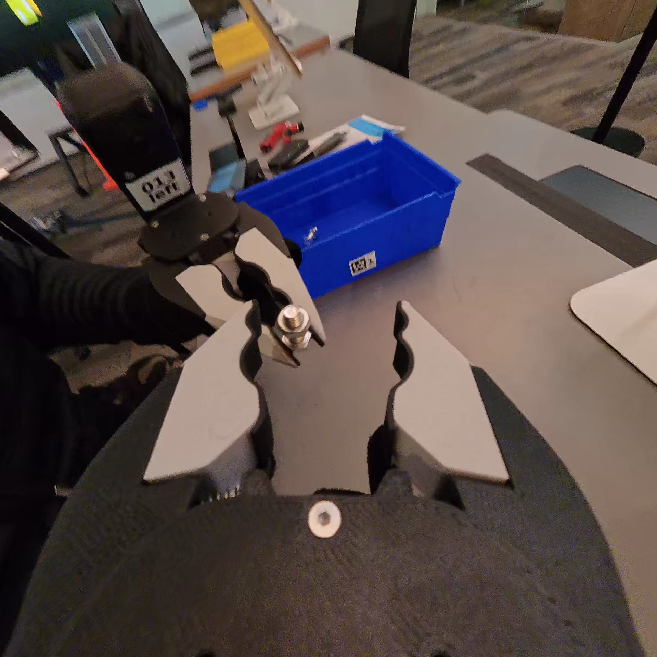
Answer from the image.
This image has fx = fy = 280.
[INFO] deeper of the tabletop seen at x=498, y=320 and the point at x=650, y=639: tabletop seen at x=498, y=320
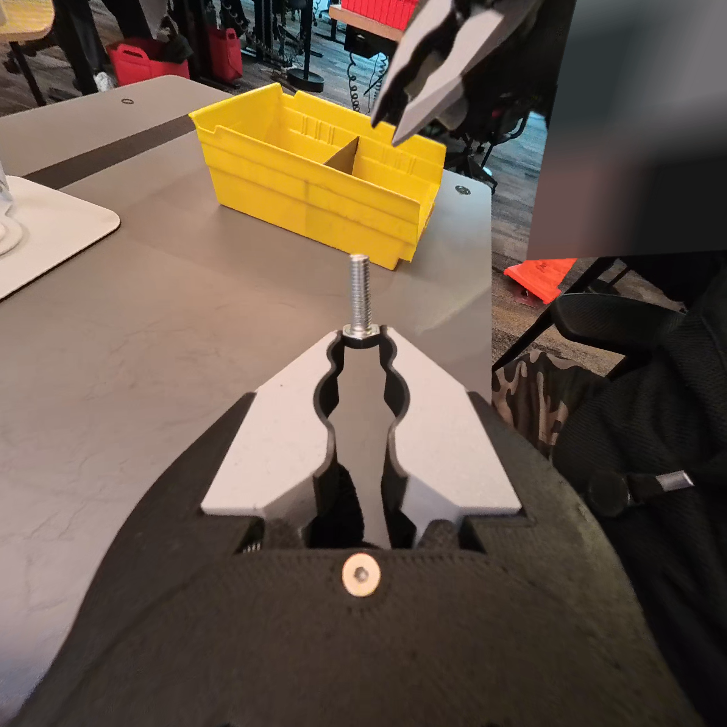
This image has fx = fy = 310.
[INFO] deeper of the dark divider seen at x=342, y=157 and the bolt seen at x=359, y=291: dark divider
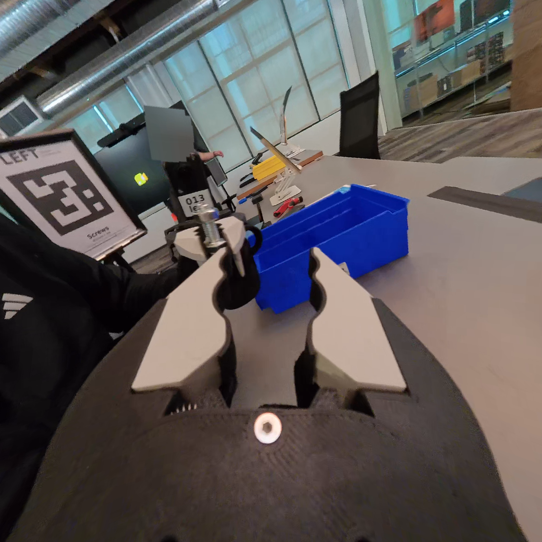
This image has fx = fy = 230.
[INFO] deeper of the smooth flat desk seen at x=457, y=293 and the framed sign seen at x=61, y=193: framed sign
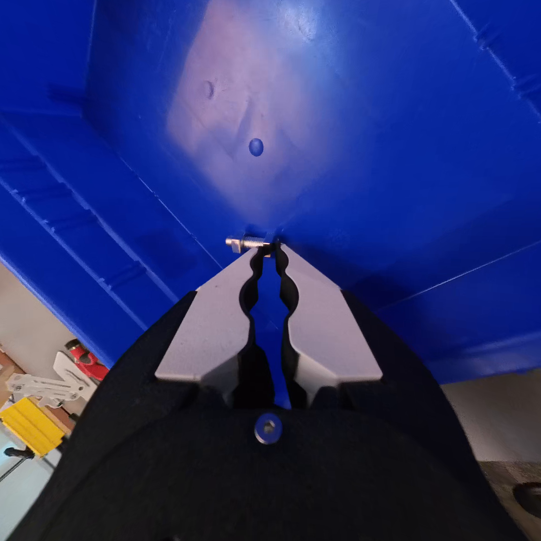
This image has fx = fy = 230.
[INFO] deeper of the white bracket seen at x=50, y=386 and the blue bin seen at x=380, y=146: white bracket
